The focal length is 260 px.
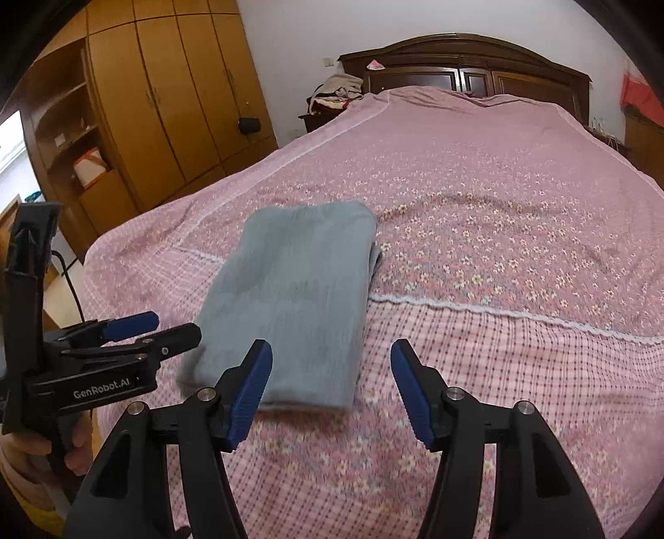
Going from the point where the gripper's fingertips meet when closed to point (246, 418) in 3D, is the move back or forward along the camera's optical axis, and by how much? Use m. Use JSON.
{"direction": "back", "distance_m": 0.055}

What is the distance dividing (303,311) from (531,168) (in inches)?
18.18

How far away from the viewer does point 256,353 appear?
0.324ft

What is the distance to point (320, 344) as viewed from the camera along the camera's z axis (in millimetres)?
157

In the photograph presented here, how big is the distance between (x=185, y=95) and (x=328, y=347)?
2.241 metres

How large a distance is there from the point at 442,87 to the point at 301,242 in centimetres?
197.2

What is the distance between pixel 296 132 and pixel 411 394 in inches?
106.69

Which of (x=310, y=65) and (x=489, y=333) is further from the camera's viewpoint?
(x=310, y=65)

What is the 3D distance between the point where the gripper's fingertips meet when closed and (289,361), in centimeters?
4.2

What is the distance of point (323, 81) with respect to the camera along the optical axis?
1784 mm

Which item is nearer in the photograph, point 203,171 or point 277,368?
point 277,368

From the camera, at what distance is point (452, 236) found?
23.0cm

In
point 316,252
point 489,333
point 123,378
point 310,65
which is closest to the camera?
point 123,378

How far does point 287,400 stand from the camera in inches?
5.45

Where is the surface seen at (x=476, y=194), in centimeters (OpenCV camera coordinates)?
(18.1, -10.8, 27.2)

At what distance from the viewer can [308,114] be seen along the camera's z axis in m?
1.686

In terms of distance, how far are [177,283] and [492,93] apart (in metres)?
2.107

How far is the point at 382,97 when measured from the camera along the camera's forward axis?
1325 millimetres

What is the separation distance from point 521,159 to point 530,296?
15.77 inches

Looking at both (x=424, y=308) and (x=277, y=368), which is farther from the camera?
(x=424, y=308)

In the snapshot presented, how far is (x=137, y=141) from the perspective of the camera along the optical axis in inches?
46.44

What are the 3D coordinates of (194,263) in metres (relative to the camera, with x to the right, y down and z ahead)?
(-0.177, -0.020, 0.293)

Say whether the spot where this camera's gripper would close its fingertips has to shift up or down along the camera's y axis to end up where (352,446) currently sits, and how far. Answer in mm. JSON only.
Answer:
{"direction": "down", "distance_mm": 65}

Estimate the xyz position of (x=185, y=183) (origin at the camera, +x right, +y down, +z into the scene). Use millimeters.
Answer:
(-1140, -751, 1641)

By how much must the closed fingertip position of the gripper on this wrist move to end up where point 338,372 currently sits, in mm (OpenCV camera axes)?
(2, 17, 12)

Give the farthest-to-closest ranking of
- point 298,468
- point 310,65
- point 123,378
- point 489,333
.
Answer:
point 310,65, point 489,333, point 298,468, point 123,378

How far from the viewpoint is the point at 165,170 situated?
145.7 centimetres
